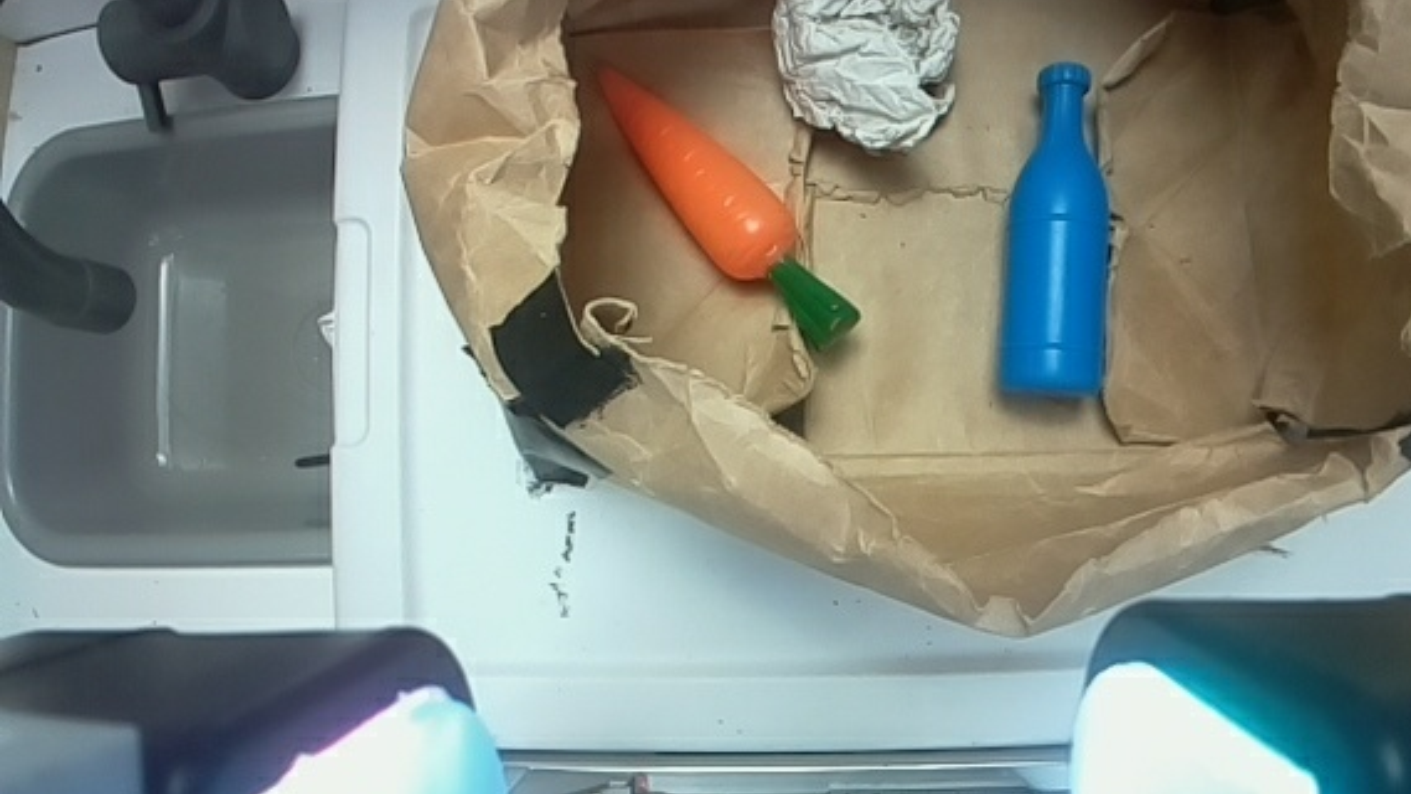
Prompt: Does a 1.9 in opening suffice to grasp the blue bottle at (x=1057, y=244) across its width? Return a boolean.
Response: true

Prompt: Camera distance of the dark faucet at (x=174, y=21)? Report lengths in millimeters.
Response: 278 mm

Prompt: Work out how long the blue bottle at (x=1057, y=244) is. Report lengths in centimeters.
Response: 10.9 cm

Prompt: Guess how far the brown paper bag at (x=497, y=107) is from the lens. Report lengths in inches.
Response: 7.4 in

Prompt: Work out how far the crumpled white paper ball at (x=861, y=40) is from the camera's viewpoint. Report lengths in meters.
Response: 0.247 m

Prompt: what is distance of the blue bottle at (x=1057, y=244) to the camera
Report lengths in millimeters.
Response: 255 mm

